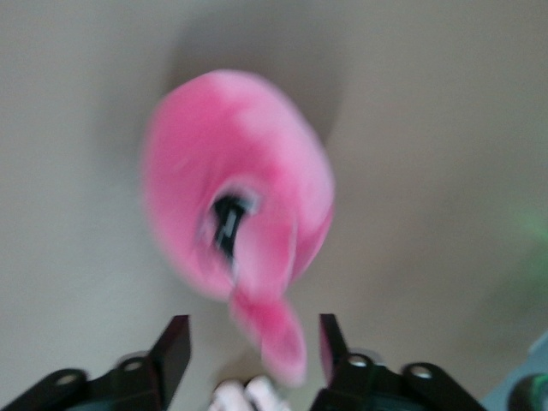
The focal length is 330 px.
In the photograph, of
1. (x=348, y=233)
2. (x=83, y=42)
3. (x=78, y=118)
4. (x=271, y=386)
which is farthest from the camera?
(x=271, y=386)

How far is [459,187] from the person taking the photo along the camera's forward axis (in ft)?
1.420

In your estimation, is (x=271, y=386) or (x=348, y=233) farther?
(x=271, y=386)

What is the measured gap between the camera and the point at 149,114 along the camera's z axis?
309mm

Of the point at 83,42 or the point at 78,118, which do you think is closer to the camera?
the point at 83,42

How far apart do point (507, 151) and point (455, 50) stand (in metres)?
0.166

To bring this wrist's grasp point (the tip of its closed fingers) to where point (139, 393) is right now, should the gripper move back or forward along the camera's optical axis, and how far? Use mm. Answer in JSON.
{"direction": "back", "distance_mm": 71}

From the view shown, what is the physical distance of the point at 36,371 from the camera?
1.516 ft

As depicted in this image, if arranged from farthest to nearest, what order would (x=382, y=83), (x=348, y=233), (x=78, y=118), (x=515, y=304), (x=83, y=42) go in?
(x=515, y=304) > (x=348, y=233) > (x=382, y=83) > (x=78, y=118) > (x=83, y=42)

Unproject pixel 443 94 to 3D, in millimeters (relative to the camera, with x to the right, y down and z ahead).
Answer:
(181, -122, 357)

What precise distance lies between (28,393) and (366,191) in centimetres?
36.8

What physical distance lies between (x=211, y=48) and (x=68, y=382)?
27.0 centimetres

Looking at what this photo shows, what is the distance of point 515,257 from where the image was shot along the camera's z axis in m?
0.541

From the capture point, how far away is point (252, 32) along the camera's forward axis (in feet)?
0.948

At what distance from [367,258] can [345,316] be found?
12.4 cm

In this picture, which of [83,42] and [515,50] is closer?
[83,42]

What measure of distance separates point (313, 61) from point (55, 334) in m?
0.464

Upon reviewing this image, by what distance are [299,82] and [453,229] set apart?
12.60 inches

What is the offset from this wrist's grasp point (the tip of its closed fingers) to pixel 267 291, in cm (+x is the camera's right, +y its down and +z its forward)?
(0.4, 0.5, 8.8)

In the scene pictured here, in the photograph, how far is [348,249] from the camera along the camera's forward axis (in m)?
0.455

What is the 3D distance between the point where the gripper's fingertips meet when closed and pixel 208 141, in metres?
0.152

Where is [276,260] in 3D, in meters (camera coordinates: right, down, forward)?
(0.001, 0.039, 0.239)

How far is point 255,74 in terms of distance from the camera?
1.012ft

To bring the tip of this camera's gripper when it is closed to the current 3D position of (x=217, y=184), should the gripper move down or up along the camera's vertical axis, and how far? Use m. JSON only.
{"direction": "up", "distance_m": 0.078}

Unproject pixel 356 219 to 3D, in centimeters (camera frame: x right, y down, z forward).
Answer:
(10.4, 1.7, 42.8)

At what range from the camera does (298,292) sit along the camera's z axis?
483mm

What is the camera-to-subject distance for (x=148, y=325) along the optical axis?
0.459m
